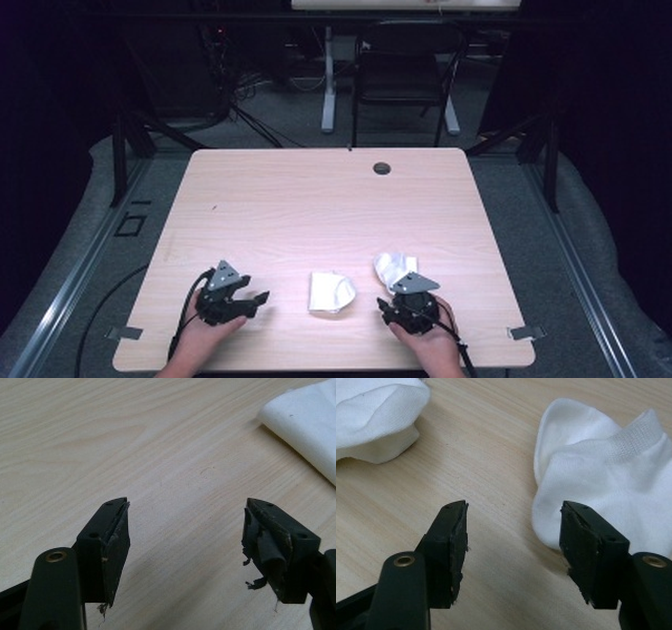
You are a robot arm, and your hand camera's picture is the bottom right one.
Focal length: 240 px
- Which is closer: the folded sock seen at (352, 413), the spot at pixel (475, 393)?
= folded sock seen at (352, 413)
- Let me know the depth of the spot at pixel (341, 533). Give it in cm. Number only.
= 12.1
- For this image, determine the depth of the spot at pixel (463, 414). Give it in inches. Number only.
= 6.6
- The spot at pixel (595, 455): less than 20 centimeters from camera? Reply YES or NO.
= YES
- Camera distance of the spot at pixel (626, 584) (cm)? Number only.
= 6.9
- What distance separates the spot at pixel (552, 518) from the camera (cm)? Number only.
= 12.3
